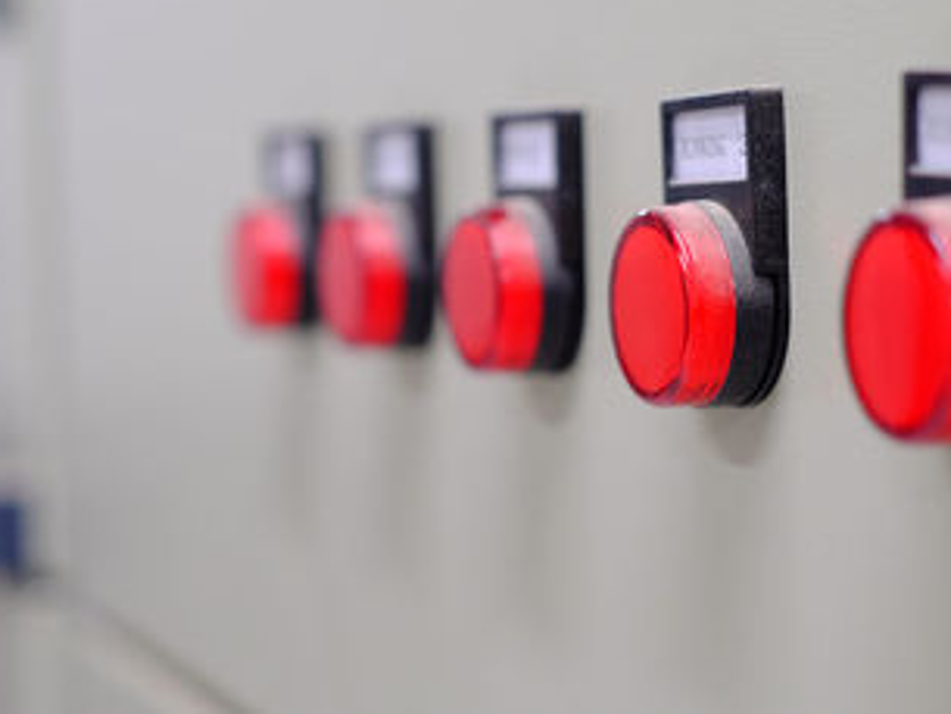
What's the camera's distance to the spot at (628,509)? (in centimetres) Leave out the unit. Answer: 40.7
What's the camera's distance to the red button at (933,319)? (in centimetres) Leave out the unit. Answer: 31.3
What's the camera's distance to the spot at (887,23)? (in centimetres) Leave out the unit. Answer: 34.2
